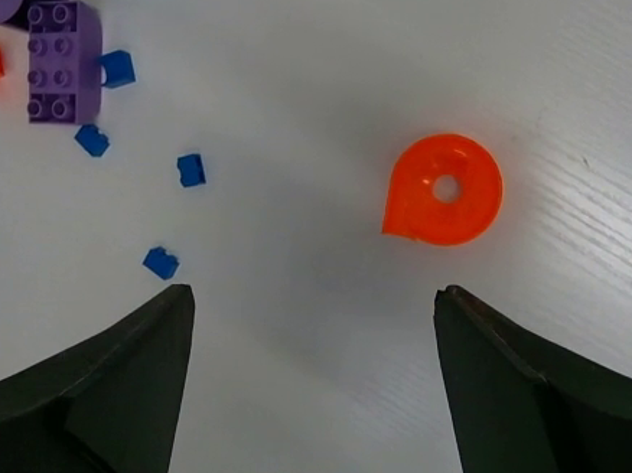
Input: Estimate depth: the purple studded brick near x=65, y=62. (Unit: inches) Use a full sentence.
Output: From where the picture was taken, the purple studded brick near x=65, y=62 is about 11.3 inches away.
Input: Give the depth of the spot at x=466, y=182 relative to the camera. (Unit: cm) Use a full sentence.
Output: The spot at x=466, y=182 is at a depth of 24.4 centimetres.
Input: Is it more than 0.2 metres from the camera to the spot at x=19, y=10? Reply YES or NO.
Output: YES
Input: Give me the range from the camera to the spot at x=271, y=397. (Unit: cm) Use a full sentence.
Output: The distance between the lens and the spot at x=271, y=397 is 29.2 centimetres.
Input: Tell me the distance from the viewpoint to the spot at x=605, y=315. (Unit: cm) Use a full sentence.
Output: From where the picture was taken, the spot at x=605, y=315 is about 24.1 centimetres away.
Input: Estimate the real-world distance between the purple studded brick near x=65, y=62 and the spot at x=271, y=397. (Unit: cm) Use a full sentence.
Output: The straight-line distance between the purple studded brick near x=65, y=62 and the spot at x=271, y=397 is 20.1 centimetres.
